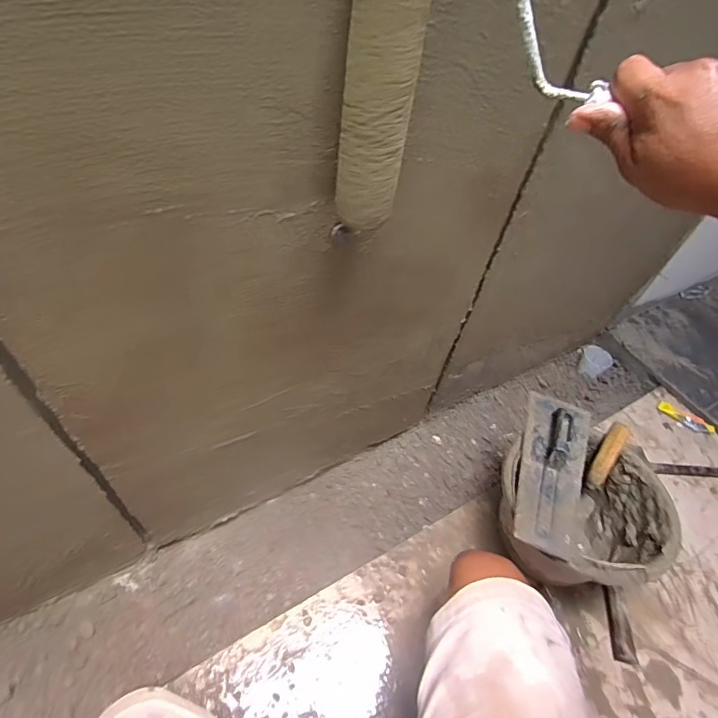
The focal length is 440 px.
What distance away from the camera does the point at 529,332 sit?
101.1 cm

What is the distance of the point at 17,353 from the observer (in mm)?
389

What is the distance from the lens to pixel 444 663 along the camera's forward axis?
550 mm

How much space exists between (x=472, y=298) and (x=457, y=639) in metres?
0.486

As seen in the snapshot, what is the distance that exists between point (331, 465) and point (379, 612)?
286mm

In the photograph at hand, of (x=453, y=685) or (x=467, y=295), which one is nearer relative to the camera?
(x=453, y=685)

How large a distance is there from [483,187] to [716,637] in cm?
91.0

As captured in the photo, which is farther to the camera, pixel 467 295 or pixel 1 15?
pixel 467 295

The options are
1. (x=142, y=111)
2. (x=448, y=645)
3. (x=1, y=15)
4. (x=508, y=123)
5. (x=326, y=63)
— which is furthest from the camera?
(x=448, y=645)

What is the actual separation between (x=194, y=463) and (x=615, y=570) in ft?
2.149

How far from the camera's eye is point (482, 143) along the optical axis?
48.8 centimetres

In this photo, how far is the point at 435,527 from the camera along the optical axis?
0.897 metres

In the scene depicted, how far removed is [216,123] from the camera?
331 millimetres

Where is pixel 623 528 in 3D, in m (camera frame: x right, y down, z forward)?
(0.482, 0.307, 0.839)

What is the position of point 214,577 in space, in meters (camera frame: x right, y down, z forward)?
(-0.271, 0.405, 0.835)

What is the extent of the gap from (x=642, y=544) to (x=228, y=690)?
708 millimetres

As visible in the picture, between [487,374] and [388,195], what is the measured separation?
0.746m

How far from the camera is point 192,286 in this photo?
420 mm

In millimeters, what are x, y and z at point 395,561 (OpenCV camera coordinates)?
(66, 371, 837)

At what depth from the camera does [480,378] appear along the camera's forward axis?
3.481 feet

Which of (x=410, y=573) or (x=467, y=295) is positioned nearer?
(x=467, y=295)

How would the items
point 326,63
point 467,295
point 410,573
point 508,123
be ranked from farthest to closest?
point 410,573 > point 467,295 > point 508,123 > point 326,63

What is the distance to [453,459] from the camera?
105.2 cm
